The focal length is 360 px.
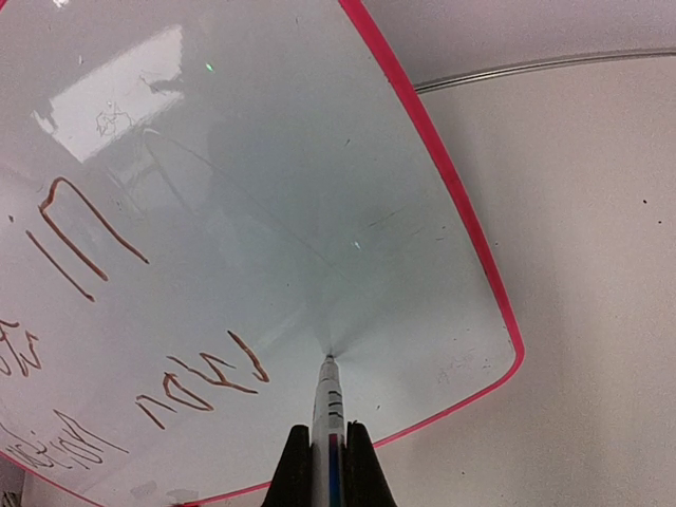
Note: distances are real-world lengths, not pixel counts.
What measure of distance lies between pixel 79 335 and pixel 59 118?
0.102 m

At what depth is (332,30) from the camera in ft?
0.309

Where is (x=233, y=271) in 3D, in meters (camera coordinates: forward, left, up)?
(0.134, 0.036, -0.006)

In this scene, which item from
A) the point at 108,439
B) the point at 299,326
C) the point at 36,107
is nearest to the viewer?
the point at 36,107

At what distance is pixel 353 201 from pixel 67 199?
106 millimetres

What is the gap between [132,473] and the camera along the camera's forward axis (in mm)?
223

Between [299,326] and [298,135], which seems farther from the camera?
[299,326]

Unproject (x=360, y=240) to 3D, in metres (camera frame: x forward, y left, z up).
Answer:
(0.133, -0.011, 0.005)

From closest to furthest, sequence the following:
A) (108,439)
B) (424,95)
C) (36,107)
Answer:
1. (36,107)
2. (108,439)
3. (424,95)

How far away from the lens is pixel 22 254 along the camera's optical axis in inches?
4.59

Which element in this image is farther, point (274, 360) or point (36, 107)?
point (274, 360)

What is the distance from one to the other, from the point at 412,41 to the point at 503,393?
0.398m

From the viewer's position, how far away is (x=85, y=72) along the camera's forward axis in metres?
0.089

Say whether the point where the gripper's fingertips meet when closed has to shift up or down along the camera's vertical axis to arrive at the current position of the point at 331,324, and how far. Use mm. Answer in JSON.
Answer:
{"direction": "up", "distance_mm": 21}

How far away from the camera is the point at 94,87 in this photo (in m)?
0.092

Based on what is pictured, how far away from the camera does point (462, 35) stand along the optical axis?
367 millimetres

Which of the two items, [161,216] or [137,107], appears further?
[161,216]

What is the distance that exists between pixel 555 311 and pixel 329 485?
0.222 m

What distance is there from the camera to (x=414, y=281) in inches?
5.77

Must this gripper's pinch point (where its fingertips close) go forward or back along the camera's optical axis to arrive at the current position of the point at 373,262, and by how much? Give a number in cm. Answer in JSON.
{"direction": "forward", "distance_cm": 4.5}

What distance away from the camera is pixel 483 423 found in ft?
0.693

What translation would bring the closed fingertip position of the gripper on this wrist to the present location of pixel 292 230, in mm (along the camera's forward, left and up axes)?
(34, 16, 60)

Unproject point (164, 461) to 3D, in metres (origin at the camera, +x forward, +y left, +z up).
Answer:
(0.212, 0.118, -0.146)

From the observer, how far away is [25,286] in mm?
125

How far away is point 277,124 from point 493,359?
16.5 centimetres

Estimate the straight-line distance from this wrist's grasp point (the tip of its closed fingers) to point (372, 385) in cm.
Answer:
9.1
